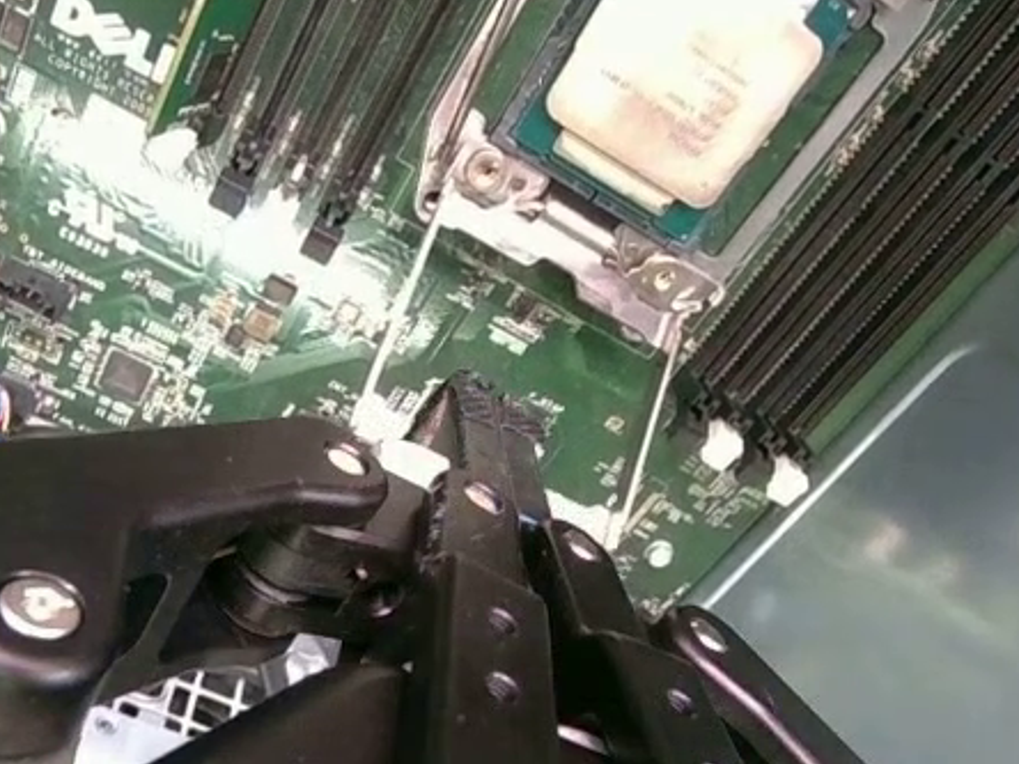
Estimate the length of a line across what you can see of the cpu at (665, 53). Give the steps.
Physical size ~ 4.3 cm
Endpoints: (597, 8), (774, 127)
Apparent size = sqrt((774 - 597)**2 + (127 - 8)**2) = 213 px
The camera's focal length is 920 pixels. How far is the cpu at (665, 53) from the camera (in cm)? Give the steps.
Distance = focal length * physical size / apparent size = 920 * 4.3 / 213 = 18.6 cm
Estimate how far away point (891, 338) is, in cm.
21.0
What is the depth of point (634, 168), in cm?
18.6
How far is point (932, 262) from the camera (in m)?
0.202
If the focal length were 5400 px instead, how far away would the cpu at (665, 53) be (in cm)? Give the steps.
Distance = focal length * physical size / apparent size = 5400 * 4.3 / 213 = 109.0 cm
